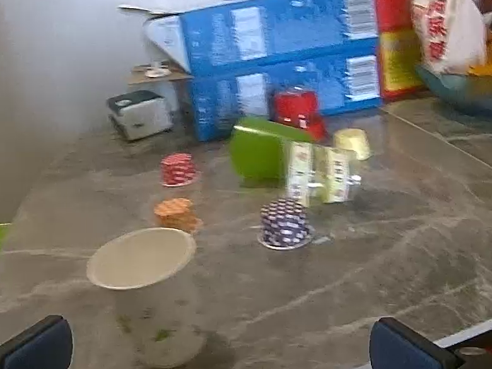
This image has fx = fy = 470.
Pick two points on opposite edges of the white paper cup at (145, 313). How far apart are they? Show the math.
Actual span ≈ 9.6 cm
Edge pixels: (138, 230), (151, 366)
Span in the image = √((151 − 138)² + (366 − 230)²) = 137 px
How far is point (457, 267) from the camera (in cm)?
34.4
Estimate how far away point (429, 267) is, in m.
0.35
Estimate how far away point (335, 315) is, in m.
0.33
